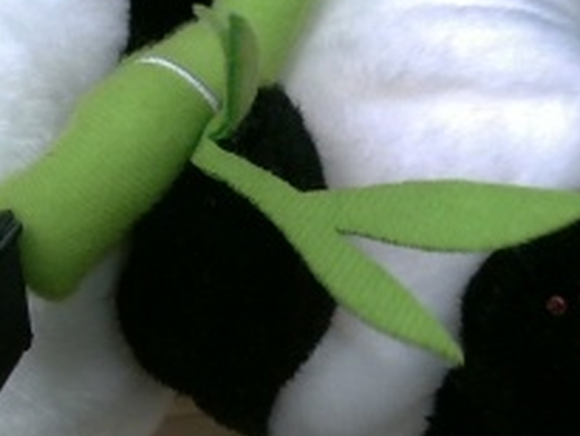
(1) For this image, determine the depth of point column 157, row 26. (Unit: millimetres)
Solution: about 121 mm
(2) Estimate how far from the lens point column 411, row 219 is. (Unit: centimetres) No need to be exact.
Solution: about 10 cm
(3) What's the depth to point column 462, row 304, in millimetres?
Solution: about 105 mm
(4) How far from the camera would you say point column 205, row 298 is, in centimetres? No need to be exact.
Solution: about 11 cm
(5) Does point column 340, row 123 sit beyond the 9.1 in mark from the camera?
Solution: no
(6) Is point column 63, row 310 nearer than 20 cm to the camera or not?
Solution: yes
